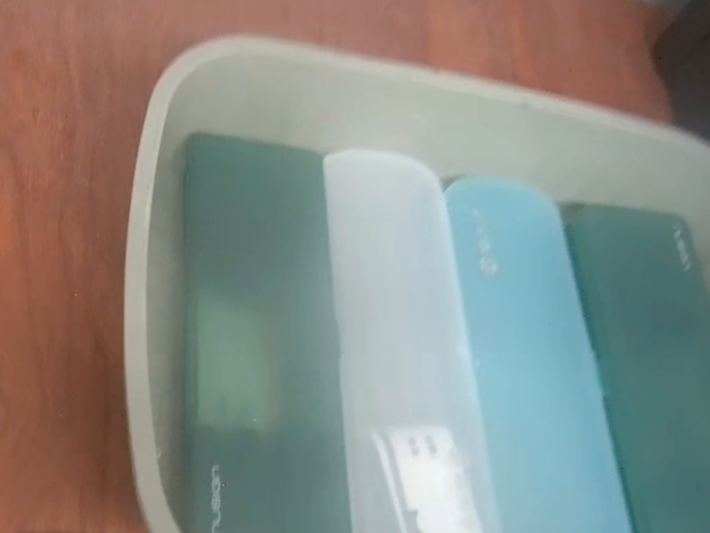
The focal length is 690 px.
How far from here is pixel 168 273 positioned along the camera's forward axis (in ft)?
1.095

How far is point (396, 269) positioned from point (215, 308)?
0.366 ft

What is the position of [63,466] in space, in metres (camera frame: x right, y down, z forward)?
(-0.126, 0.080, 0.274)

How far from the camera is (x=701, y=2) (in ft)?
1.831

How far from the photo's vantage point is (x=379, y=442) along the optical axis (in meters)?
0.328

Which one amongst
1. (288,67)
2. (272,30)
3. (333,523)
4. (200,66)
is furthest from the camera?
(272,30)

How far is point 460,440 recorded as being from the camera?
13.52 inches

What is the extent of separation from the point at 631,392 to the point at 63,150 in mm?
314

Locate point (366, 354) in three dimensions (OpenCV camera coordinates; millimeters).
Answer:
(3, 43, 353)

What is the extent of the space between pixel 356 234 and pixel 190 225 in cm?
9.6

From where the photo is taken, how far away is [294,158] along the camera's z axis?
0.368 metres

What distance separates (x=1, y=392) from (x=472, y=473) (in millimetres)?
220

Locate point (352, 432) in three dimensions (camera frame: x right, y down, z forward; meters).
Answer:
(-0.003, 0.074, 0.326)

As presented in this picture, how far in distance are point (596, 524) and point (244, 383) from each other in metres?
0.184

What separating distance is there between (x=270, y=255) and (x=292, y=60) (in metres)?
0.090

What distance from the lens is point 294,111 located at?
1.242 feet

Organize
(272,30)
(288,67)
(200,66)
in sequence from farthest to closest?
(272,30) → (288,67) → (200,66)

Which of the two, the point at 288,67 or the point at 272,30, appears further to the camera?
the point at 272,30

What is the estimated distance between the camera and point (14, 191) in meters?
0.326

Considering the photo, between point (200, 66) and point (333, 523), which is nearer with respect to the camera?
point (333, 523)

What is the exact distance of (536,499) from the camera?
1.130 ft

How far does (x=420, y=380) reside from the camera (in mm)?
354
